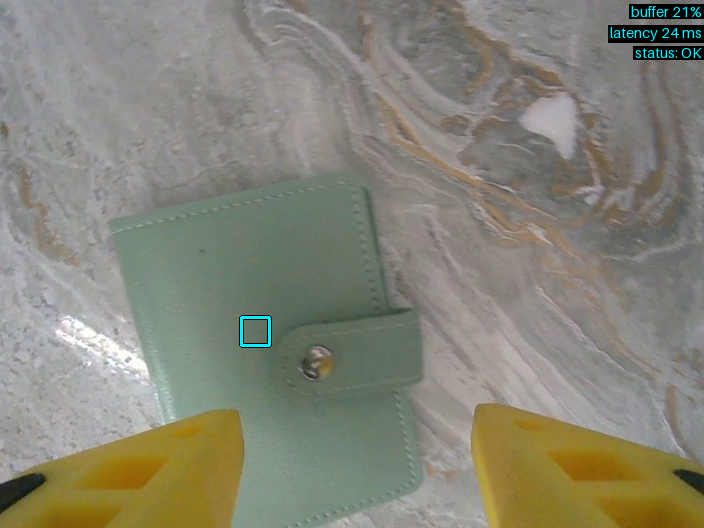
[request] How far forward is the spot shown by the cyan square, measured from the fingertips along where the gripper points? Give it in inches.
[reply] 1.4 in.
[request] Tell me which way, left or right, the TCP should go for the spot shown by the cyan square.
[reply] Left.
